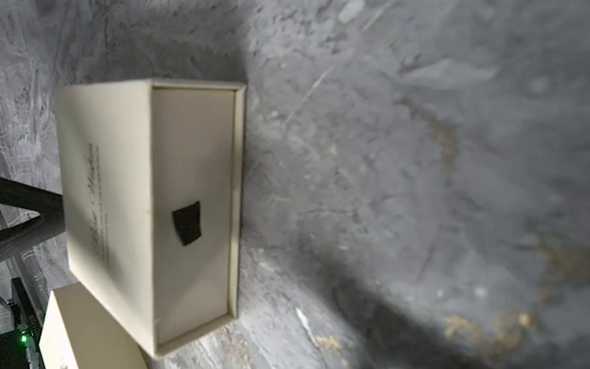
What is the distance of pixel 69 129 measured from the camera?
12.1 centimetres

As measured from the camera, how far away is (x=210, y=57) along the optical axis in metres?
0.12

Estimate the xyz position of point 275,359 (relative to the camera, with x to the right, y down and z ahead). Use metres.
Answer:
(-0.007, 0.055, 0.120)

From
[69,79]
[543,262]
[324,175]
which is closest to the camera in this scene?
[543,262]

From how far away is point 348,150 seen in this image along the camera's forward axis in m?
0.10

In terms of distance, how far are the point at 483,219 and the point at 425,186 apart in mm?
12

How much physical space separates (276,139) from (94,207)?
0.221ft

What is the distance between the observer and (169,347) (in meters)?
0.11

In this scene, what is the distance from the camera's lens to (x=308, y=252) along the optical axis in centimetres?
10.7

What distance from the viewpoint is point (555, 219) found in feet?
0.25

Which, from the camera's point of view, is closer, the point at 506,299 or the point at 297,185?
the point at 506,299

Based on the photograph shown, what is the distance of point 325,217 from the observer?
10.3cm

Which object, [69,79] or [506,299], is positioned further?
[69,79]

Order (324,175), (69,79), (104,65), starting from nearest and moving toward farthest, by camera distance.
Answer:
(324,175), (104,65), (69,79)

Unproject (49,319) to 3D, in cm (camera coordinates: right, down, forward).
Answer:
(-14.9, 7.7, 18.7)

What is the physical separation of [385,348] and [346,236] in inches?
1.07

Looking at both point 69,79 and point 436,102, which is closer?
point 436,102

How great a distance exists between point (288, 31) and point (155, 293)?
0.08 meters

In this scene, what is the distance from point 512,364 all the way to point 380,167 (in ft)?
0.14

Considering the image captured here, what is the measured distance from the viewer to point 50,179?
0.26m

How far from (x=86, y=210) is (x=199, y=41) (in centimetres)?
7.1

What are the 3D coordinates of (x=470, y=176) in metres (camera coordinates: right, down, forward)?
(0.032, -0.001, 0.083)

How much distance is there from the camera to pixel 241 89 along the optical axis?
0.376 feet
